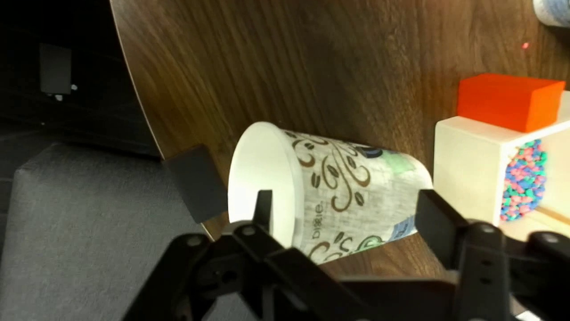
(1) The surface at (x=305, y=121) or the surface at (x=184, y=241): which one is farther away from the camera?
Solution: surface at (x=305, y=121)
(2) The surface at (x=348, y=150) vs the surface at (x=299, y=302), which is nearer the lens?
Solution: surface at (x=299, y=302)
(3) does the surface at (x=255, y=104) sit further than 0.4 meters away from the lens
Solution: no
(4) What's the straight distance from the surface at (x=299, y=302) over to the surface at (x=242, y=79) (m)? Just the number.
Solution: 0.152
